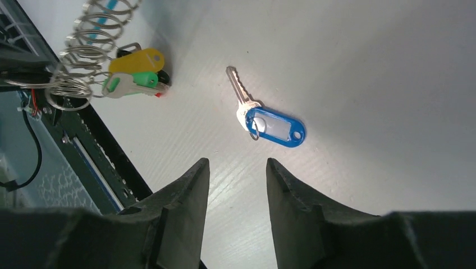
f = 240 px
In this gripper-camera shot, is the yellow tag positioned more than 6 cm from the fingertips, measured point to point? Yes or no?
Yes
How should the yellow tag @ [144, 61] be displaced, using the camera's left/right, up/down and forward/back directions, so that it sits where the key @ [124, 84] is? In cm, please. Count right and up and forward as positive.
(-1.0, -2.3, -1.4)
